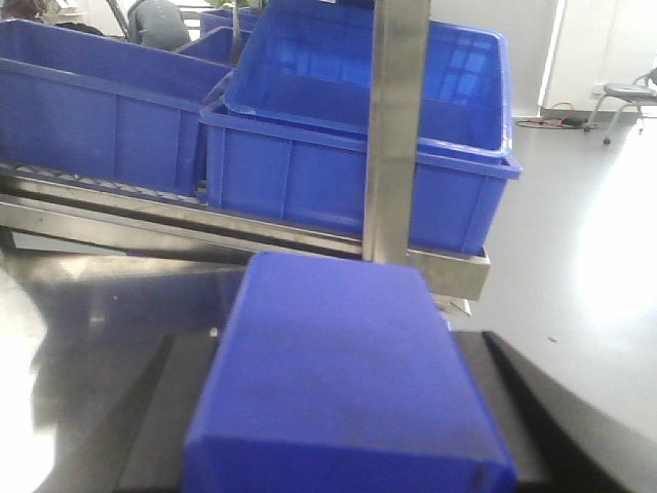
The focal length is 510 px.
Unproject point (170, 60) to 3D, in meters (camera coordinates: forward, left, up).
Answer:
(1.022, 0.313, 0.343)

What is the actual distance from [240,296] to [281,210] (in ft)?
2.28

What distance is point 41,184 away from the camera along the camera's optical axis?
2.594ft

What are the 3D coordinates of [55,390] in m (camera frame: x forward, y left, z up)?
(0.479, 0.254, -0.150)

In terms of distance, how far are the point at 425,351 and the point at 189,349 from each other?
4.5 centimetres

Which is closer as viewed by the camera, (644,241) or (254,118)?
(254,118)

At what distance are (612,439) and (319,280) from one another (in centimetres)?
6.0

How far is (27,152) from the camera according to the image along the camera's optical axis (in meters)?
0.84

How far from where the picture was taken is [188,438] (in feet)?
0.23

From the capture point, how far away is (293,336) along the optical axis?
92mm

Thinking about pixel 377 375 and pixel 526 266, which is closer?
pixel 377 375

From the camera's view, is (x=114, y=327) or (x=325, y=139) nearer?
(x=114, y=327)

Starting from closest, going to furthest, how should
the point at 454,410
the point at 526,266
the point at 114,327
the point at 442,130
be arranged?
the point at 454,410
the point at 114,327
the point at 442,130
the point at 526,266

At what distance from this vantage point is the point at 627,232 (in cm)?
245.6

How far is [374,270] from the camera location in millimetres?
118

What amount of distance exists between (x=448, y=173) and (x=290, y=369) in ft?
2.31

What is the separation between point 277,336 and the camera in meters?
0.09

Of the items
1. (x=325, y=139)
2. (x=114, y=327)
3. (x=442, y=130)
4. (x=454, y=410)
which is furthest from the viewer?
(x=442, y=130)

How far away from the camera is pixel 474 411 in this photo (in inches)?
3.00

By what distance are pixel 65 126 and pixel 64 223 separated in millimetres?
167

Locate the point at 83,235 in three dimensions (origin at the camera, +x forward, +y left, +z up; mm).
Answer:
(772, 368, -7)

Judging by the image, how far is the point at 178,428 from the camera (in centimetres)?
7.8

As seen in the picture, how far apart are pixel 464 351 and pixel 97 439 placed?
6.7 cm
